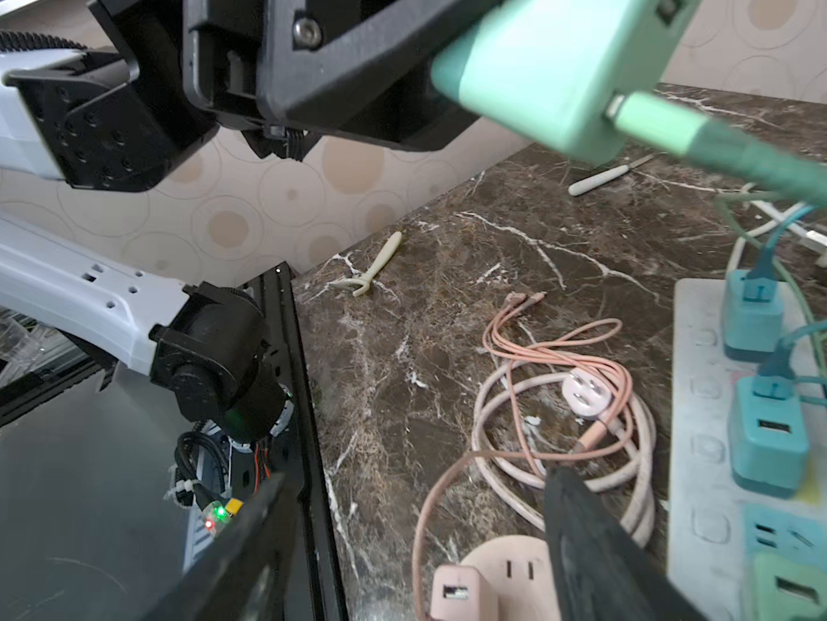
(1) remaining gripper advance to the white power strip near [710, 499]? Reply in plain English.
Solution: 79 mm along the approach axis.
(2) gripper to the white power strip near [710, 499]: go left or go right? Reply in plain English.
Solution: The white power strip near [710, 499]? right.
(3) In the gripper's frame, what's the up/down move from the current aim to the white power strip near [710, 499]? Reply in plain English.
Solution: Roughly 123 mm down.
